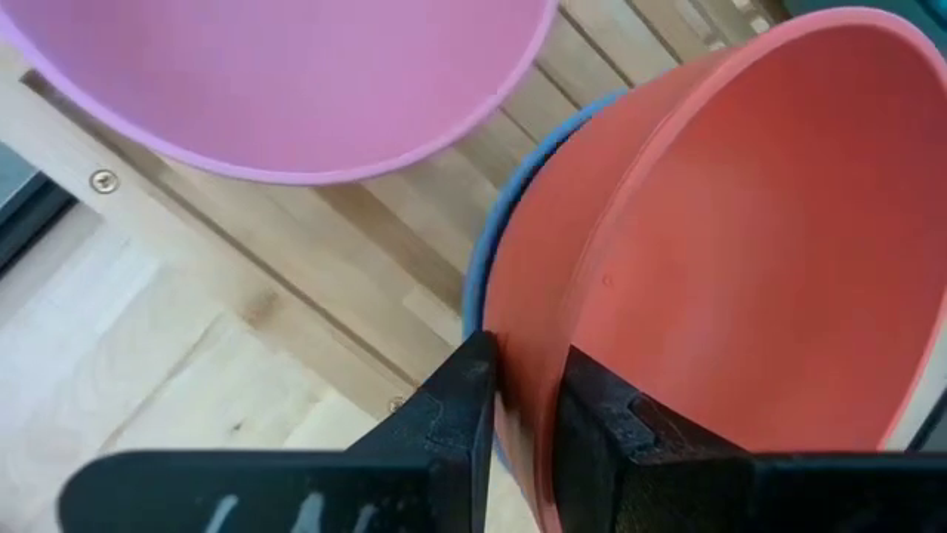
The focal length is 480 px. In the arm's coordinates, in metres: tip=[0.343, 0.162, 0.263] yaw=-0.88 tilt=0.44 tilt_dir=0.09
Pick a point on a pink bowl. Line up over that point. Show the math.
Pink bowl: at (284, 91)
Going straight down, the gripper lands at: (442, 317)
Gap right in the picture ≈ -0.060 m
Gap up in the picture ≈ 0.080 m
Picture right, in the arm's axes = (cos(yaw), sin(yaw)) = (cos(-0.88), sin(-0.88)) = (0.637, -0.771)
Picture up, in the arm's axes = (-sin(yaw), cos(yaw)) = (0.771, 0.637)
Move = gap right × picture right + gap up × picture up = -0.060 × (0.637, -0.771) + 0.080 × (0.771, 0.637) = (0.023, 0.097) m
Target = tip + move = (0.343, 0.162) + (0.023, 0.097) = (0.366, 0.259) m
Length of the move = √(0.023² + 0.097²) = 0.100 m
Lined up before the move (within 0.02 m)? 0.100 ≥ 0.02, so no
